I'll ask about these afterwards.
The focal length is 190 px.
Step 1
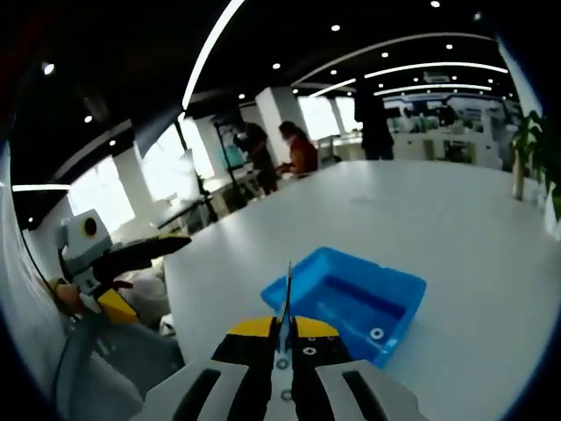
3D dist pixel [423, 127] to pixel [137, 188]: 6.74 m.
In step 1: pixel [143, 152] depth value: 0.78 m.
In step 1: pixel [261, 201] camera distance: 0.84 m.
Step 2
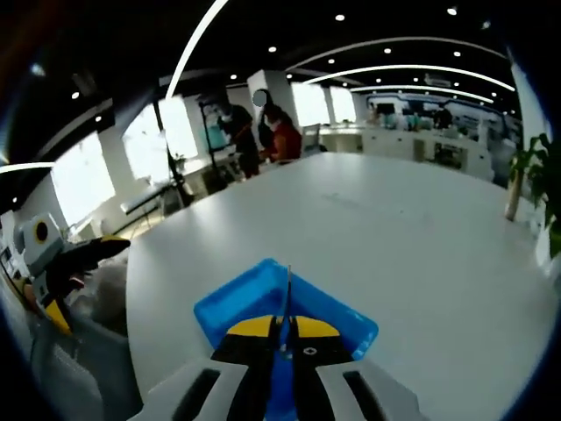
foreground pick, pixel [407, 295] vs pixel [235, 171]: Pixel [407, 295].
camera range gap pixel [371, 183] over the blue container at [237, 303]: 0.32 m.
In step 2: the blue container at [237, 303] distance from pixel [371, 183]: 0.53 m.
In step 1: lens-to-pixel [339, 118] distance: 4.81 m.
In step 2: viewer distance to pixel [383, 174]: 0.62 m.
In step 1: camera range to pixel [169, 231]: 3.53 m.
